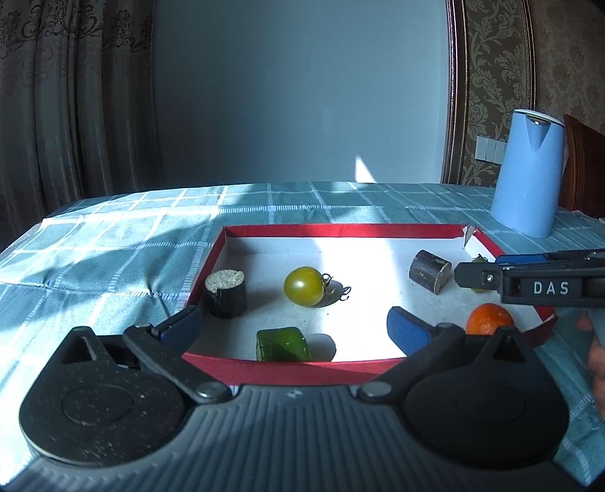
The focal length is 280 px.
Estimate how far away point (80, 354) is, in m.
0.07
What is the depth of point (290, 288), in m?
0.23
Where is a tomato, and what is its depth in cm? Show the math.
Location: (303, 286)
Edge pixels: (283, 286), (323, 286)
Span in pixels = 323 − 283 = 40 px
Physical span ≈ 3.3 cm
Distance from the camera = focal length × physical span / span in pixels = 280 × 3.3 / 40 = 23.1 cm
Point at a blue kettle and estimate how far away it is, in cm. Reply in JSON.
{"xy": [526, 197], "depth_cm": 38.1}
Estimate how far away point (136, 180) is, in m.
1.06
